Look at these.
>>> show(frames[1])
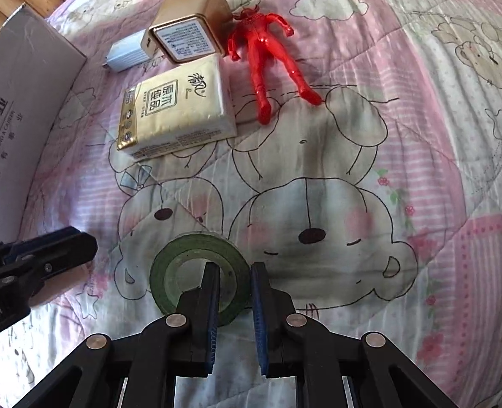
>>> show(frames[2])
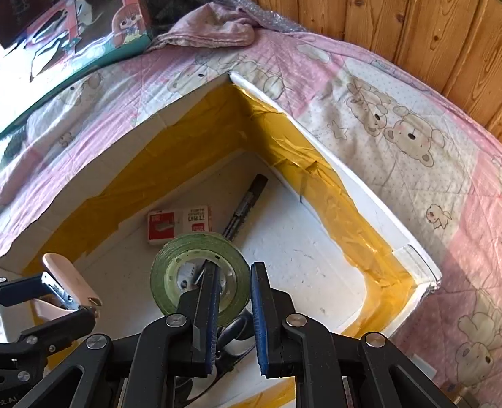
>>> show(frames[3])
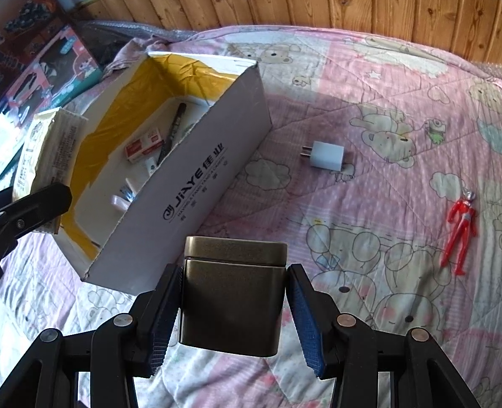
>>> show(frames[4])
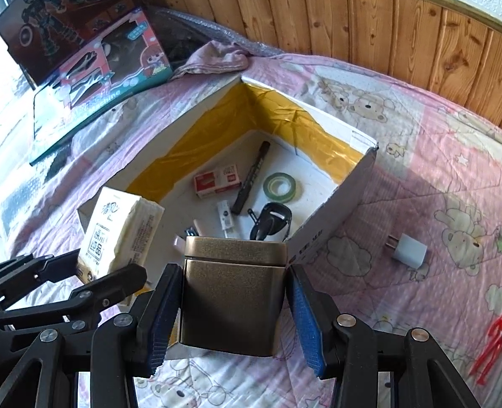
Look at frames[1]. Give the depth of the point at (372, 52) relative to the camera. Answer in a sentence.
The image puts the point at (372, 52) at a depth of 5.6 inches.

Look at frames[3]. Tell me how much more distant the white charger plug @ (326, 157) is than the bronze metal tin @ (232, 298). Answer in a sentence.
Depth-wise, the white charger plug @ (326, 157) exceeds the bronze metal tin @ (232, 298) by 8.4 inches.

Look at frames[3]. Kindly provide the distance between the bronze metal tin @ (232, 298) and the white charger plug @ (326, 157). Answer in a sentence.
A string stretched from the bronze metal tin @ (232, 298) to the white charger plug @ (326, 157) would measure 10.1 inches.

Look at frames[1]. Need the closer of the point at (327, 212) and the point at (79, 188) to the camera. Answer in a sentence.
Of the point at (327, 212) and the point at (79, 188), the one in front from the camera's view is the point at (327, 212).

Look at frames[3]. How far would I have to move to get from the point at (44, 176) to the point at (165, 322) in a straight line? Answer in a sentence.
The Euclidean distance from the point at (44, 176) to the point at (165, 322) measures 4.2 inches.

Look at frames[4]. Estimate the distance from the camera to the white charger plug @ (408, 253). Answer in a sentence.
Relative to the camera, the white charger plug @ (408, 253) sits at a depth of 11.0 inches.

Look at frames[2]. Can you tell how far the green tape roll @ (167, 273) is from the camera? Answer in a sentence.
The camera is separated from the green tape roll @ (167, 273) by 4.5 inches.

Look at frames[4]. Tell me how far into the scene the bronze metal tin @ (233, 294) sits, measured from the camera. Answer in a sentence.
The depth at the bronze metal tin @ (233, 294) is 4.2 inches.

